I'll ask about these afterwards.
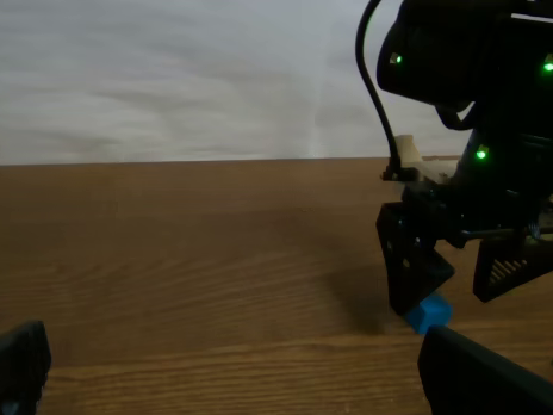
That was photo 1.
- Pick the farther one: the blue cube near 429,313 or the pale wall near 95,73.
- The pale wall
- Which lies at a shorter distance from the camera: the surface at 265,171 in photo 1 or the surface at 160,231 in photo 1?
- The surface at 160,231 in photo 1
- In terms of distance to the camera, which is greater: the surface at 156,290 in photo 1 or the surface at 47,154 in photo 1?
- The surface at 47,154 in photo 1
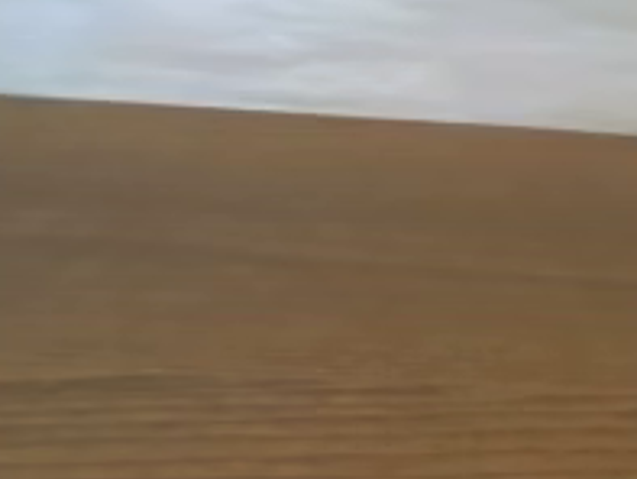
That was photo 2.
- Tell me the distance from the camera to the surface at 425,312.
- Approx. 45.9cm
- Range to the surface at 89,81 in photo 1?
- Approx. 52.7cm
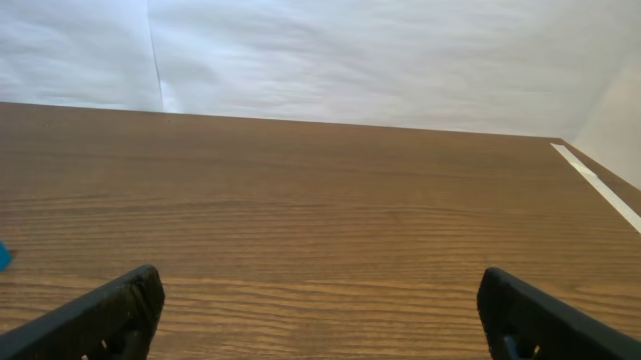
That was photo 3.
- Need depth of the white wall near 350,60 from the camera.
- Approx. 57.1cm
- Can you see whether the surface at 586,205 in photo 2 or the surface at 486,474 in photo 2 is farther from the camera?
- The surface at 586,205 in photo 2
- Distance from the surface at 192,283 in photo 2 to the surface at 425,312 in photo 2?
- Approx. 10.3cm
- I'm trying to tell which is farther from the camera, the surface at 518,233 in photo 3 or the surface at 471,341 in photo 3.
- The surface at 518,233 in photo 3
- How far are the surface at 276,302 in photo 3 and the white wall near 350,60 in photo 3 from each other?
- Approx. 43.6cm
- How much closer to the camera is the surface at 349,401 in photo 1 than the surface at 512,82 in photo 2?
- 33.7cm
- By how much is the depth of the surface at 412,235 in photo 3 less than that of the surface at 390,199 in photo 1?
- 20.2cm
